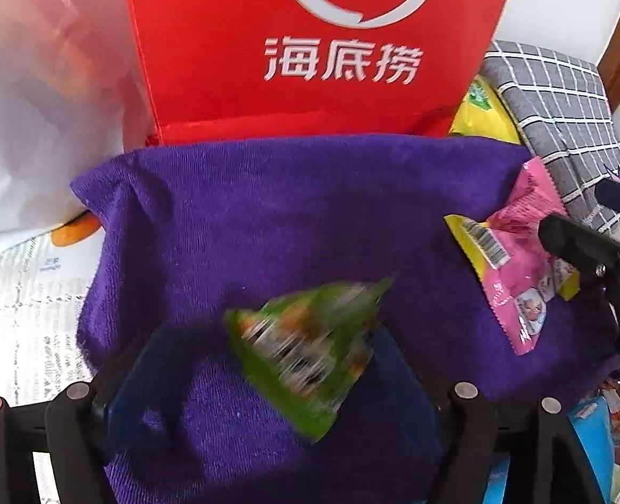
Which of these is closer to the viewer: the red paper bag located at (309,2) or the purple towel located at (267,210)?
The red paper bag
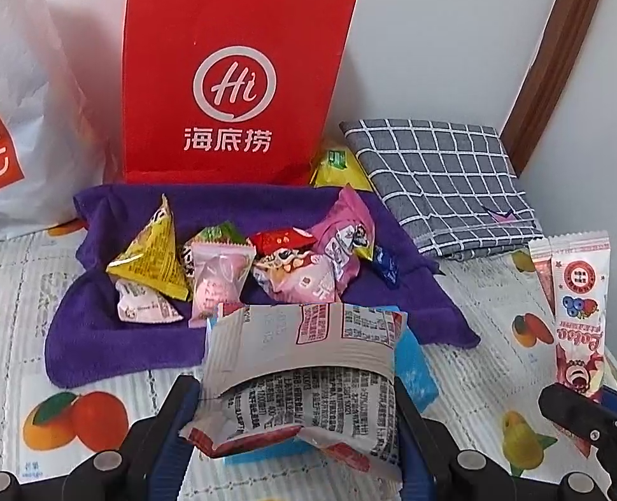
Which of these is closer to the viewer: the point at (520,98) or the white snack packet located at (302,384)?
The white snack packet located at (302,384)
